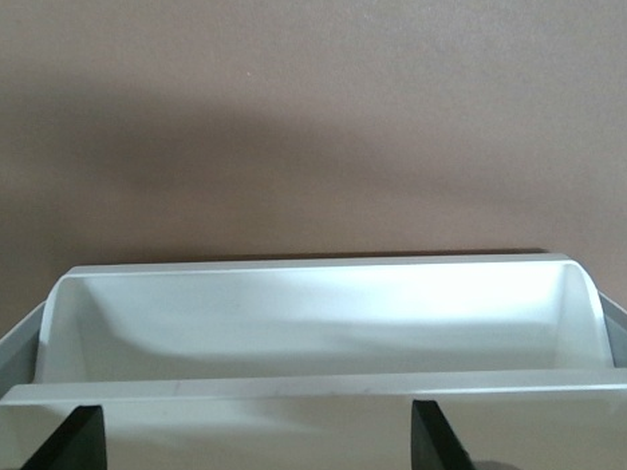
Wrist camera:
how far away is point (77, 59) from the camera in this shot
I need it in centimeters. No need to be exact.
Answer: ~23 centimeters
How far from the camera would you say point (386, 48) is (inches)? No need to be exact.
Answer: ~9 inches
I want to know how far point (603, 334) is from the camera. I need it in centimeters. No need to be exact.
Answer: ~23 centimeters
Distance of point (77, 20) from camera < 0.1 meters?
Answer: Nope
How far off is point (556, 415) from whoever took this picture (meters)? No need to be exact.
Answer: ~0.19 meters
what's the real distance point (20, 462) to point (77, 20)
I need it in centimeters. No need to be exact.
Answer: ~18 centimeters
